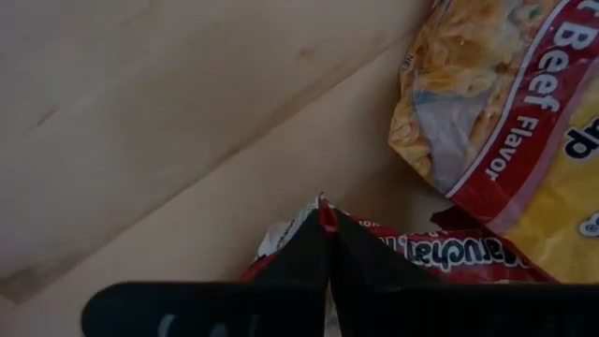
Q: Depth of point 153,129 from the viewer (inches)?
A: approximately 4.6 inches
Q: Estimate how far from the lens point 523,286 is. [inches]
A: approximately 1.4 inches
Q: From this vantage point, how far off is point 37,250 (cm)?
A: approximately 12.2 centimetres
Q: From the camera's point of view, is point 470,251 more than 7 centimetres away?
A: yes
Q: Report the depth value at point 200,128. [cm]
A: approximately 12.0 centimetres
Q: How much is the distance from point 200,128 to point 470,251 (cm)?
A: approximately 10.8 centimetres
